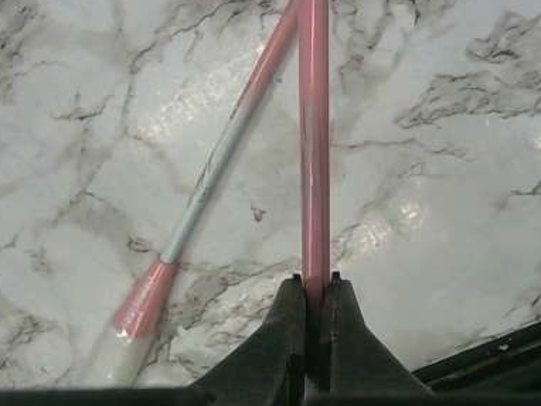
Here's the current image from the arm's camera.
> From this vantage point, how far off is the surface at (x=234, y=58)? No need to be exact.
Approximately 254 mm.
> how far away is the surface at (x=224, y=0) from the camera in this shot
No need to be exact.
Approximately 248 mm.
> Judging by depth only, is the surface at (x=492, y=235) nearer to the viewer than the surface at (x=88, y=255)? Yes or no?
Yes.
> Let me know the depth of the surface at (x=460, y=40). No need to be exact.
Approximately 223 mm.
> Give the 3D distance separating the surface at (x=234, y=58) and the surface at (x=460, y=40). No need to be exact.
Approximately 99 mm.
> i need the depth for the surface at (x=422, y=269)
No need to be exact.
Approximately 257 mm.
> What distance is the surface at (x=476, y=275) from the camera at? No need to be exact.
Approximately 250 mm.
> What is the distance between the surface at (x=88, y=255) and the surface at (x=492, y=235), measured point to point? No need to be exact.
Approximately 208 mm.
